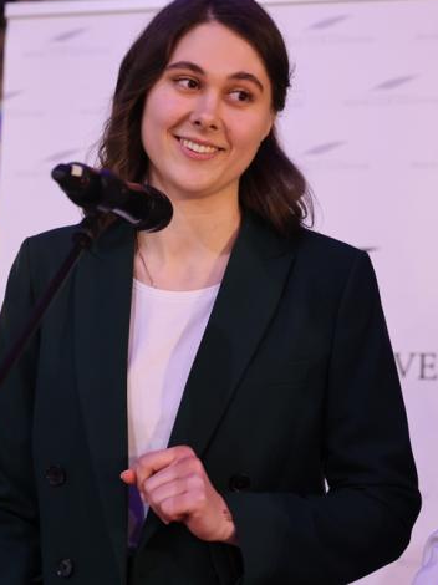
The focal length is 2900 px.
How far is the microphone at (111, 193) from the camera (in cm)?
263.4
